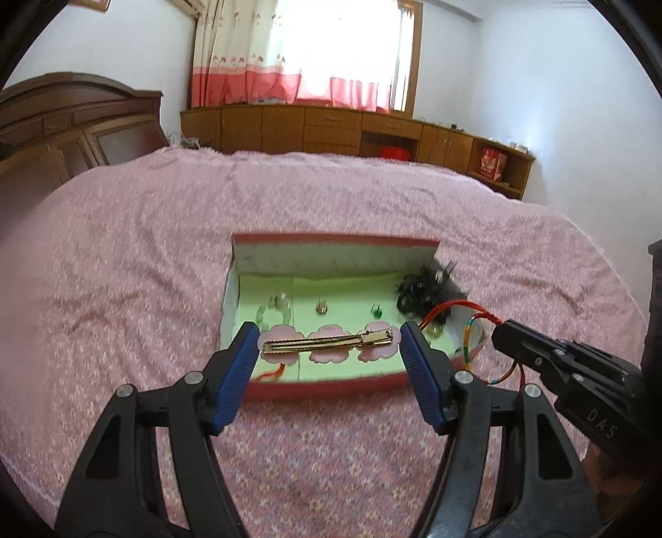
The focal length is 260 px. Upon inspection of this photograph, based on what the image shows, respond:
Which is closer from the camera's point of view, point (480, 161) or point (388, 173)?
point (388, 173)

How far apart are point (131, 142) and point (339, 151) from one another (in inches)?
66.94

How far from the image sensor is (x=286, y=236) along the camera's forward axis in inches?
11.41

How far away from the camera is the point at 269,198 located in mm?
551

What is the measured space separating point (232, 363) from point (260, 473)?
153mm

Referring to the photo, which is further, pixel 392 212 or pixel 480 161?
pixel 480 161

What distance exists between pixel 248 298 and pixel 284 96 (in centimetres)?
238.0

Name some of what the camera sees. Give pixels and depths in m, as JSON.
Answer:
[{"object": "pink box", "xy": [331, 383], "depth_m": 0.193}, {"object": "pink floral bedspread", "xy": [124, 290], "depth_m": 0.283}]

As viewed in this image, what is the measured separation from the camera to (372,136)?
2.154 metres

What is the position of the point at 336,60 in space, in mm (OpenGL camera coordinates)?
(96, 2021, -1920)

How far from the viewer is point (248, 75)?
1.759 m

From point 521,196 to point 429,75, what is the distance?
1.637 meters

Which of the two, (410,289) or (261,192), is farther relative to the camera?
(261,192)

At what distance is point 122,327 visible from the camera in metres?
0.237

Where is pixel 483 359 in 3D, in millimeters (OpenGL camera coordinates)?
(195, -118, -258)

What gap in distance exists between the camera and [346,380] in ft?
0.634

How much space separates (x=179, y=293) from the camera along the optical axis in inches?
11.44

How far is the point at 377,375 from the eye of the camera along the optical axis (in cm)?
19.6
